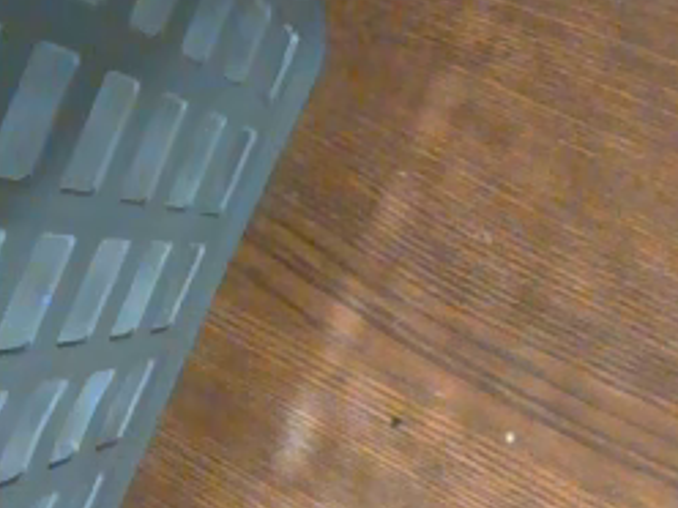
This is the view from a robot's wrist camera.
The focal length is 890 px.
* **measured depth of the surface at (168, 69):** 0.207 m.
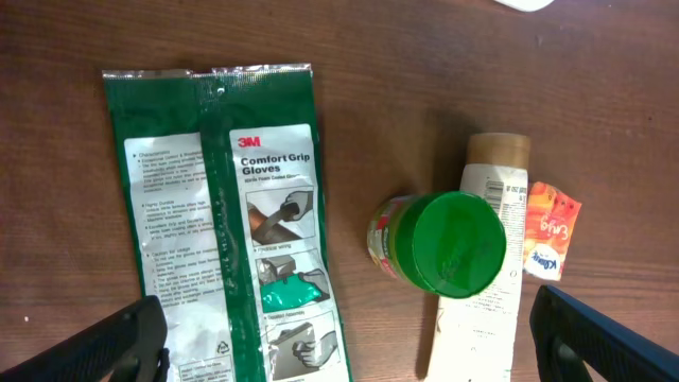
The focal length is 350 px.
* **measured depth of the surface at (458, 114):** 0.313 m.
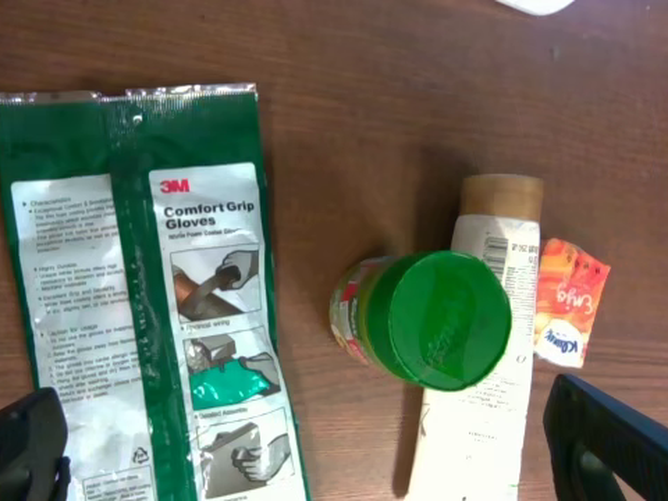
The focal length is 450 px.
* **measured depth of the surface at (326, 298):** 0.284 m.
